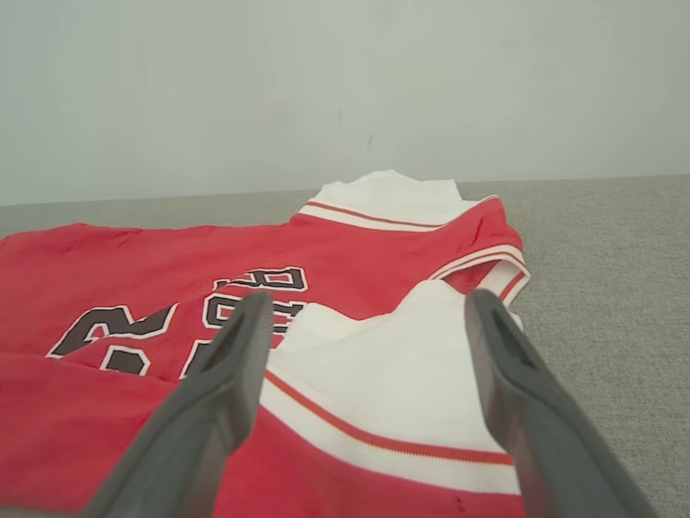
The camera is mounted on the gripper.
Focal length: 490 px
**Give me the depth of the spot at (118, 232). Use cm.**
It's 40.0 cm away.

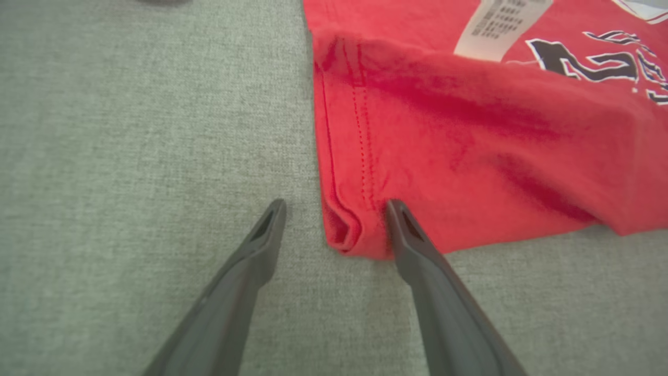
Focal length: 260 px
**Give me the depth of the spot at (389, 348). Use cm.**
It's 8.9 cm away.

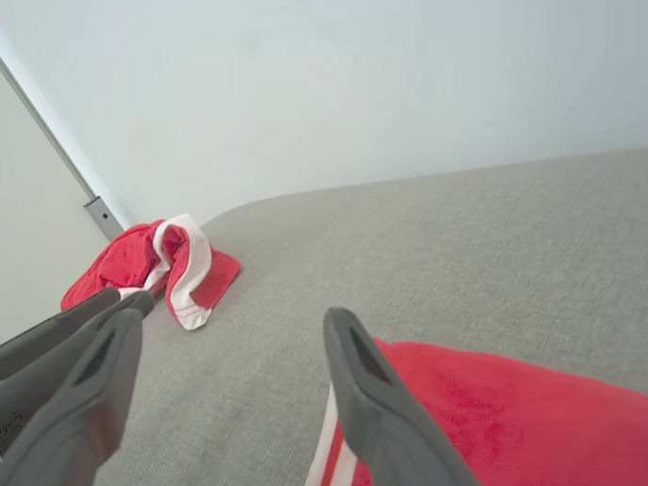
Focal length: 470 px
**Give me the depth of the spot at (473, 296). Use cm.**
It's 24.1 cm away.

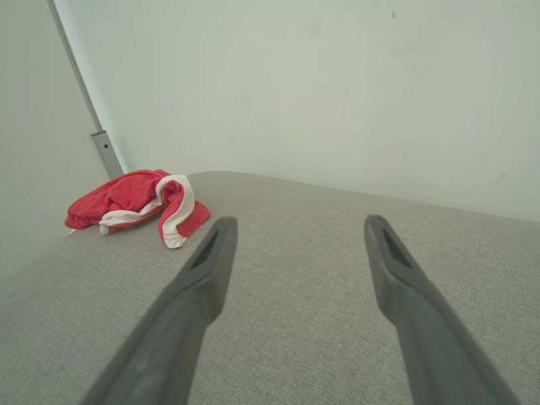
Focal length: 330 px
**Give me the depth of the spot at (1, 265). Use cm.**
It's 89.9 cm away.

